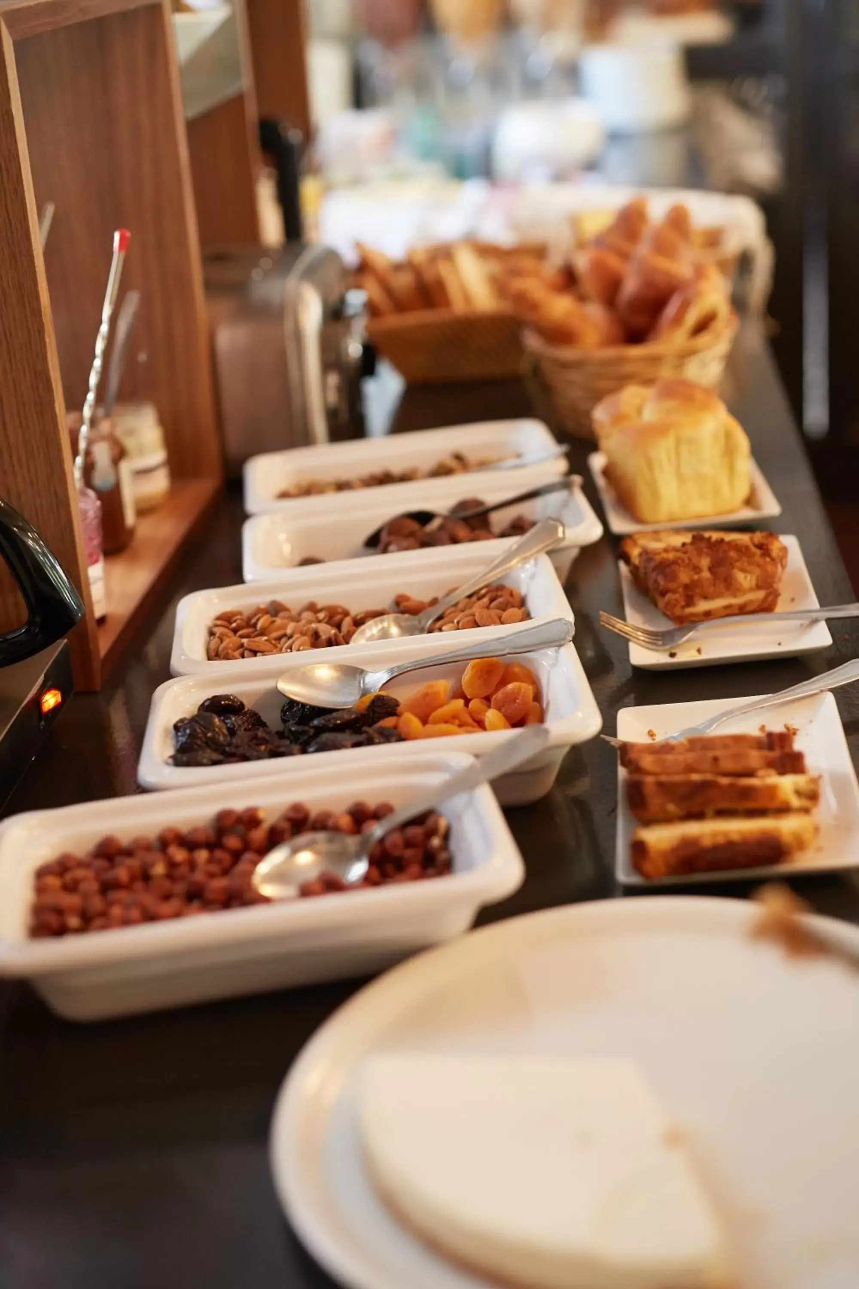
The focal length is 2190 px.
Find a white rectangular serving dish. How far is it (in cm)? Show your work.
Pixel: (266, 699)
Edges: (146, 730), (598, 714)
Size in pixels = √((598 − 146)² + (730 − 714)²) = 452 px
Real size ≈ 28.0 cm
Depth = focal length × real size / size in pixels = 2190 × 28.0 / 452 = 135.7 cm
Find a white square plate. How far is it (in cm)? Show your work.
Pixel: (734, 634)
Edges: (631, 642), (824, 624)
Size in pixels = √((824 − 631)² + (642 − 624)²) = 194 px
Real size ≈ 13.6 cm
Depth = focal length × real size / size in pixels = 2190 × 13.6 / 194 = 153.5 cm
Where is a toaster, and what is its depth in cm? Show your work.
Pixel: (284, 347)
Edges: (276, 249), (291, 445)
Size in pixels = √((291 − 276)² + (445 − 249)²) = 197 px
Real size ≈ 18.2 cm
Depth = focal length × real size / size in pixels = 2190 × 18.2 / 197 = 202.3 cm
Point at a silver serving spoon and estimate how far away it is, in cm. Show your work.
Pixel: (370, 682)
Edges: (282, 692), (573, 628)
Size in pixels = √((573 − 282)² + (692 − 628)²) = 298 px
Real size ≈ 19.5 cm
Depth = focal length × real size / size in pixels = 2190 × 19.5 / 298 = 143.3 cm
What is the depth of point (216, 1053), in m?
1.19
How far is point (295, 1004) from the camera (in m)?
1.22
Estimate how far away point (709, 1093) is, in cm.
111.3
